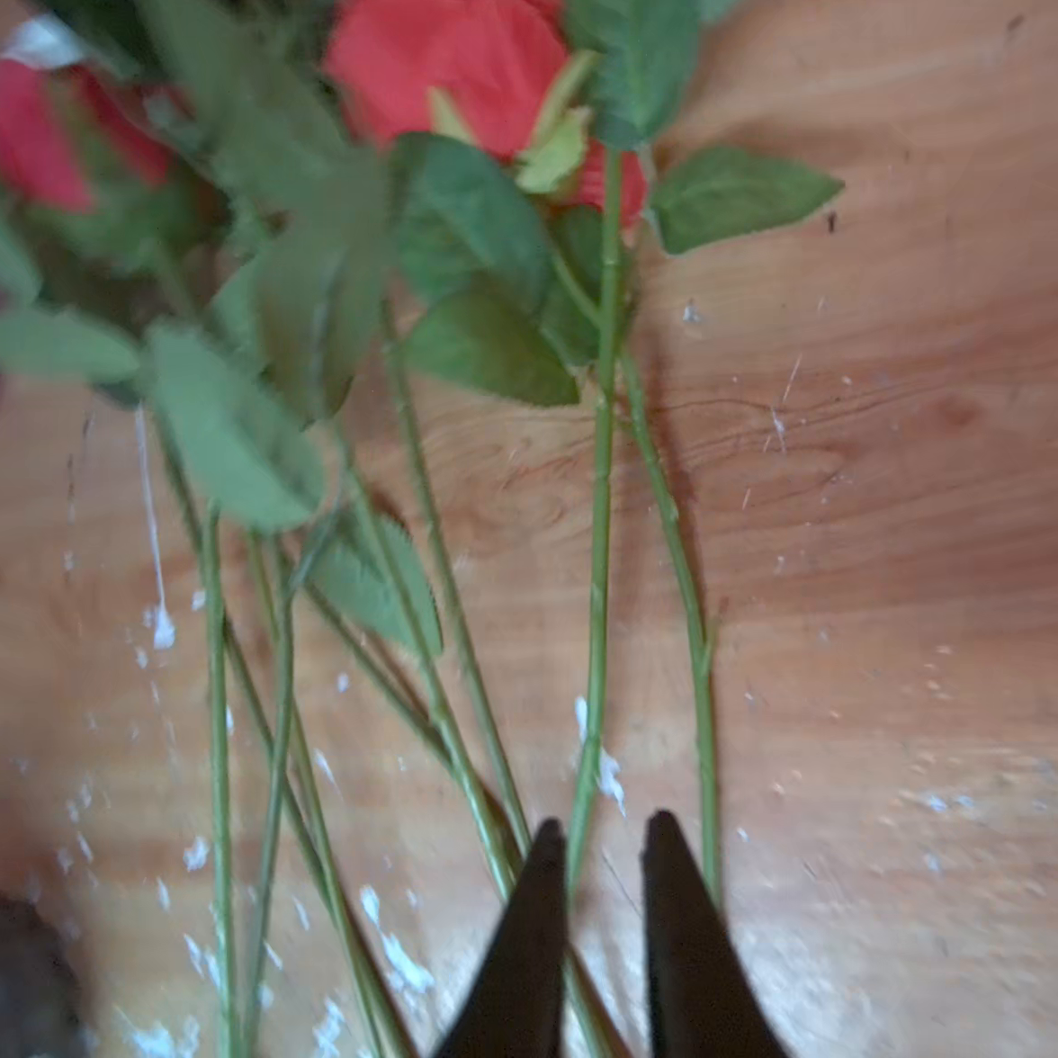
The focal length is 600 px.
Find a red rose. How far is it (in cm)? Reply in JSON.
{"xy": [470, 36], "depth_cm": 16.1}
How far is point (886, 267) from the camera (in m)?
0.172
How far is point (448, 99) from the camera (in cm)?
16.3
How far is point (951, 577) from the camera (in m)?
0.160
